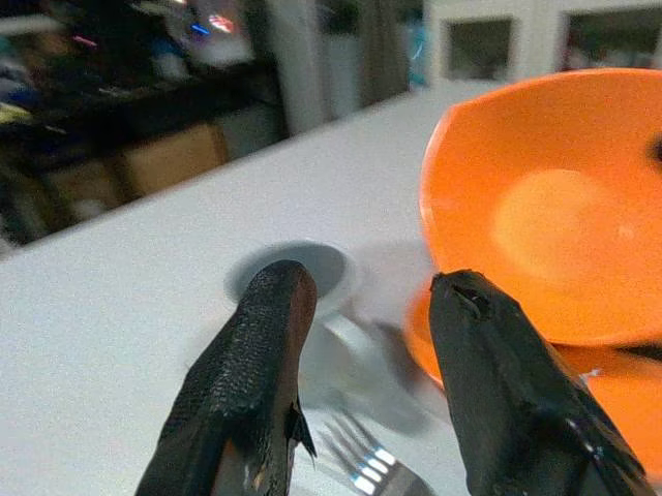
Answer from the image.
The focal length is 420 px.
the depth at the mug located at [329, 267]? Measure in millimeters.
278 millimeters.
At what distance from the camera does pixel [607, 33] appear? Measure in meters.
1.023 meters.
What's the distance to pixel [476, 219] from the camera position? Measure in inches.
12.2 inches.
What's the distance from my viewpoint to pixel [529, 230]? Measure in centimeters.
30.5 centimeters.
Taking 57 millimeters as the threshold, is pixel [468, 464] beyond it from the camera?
Yes.
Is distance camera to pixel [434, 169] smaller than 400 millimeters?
Yes.
